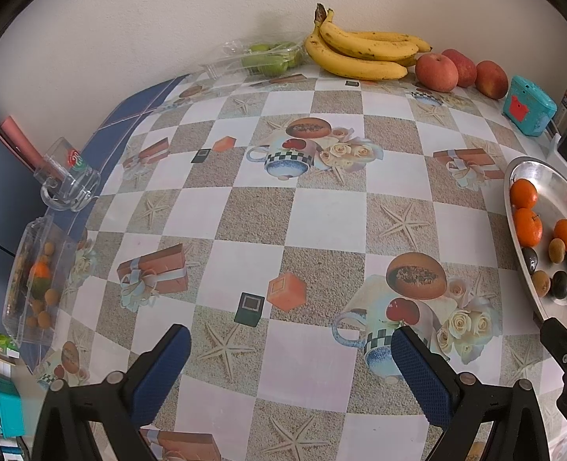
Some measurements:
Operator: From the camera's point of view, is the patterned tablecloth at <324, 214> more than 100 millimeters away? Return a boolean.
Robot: true
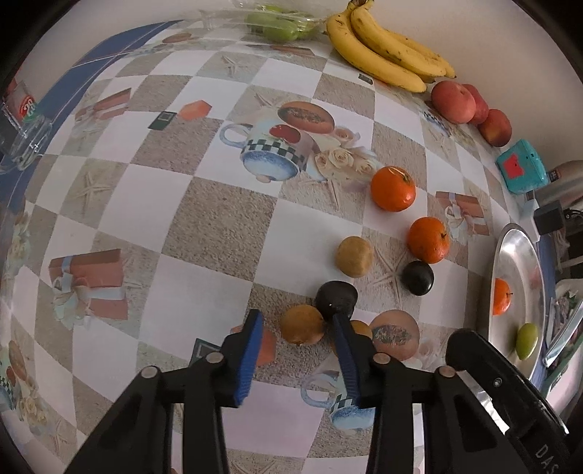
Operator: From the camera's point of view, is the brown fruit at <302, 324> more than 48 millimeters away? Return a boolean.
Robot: true
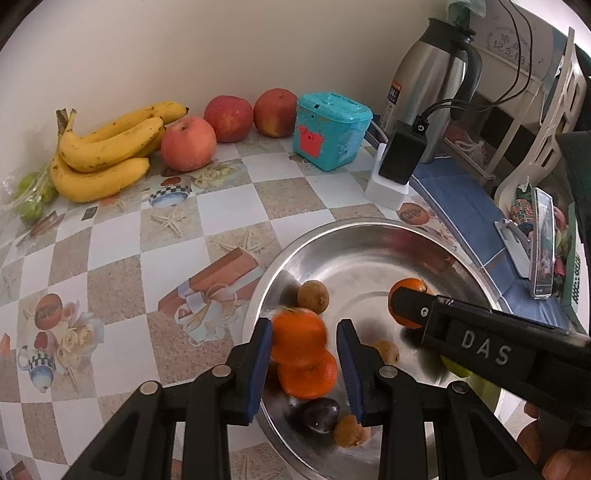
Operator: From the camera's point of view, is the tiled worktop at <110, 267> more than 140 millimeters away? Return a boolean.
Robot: true
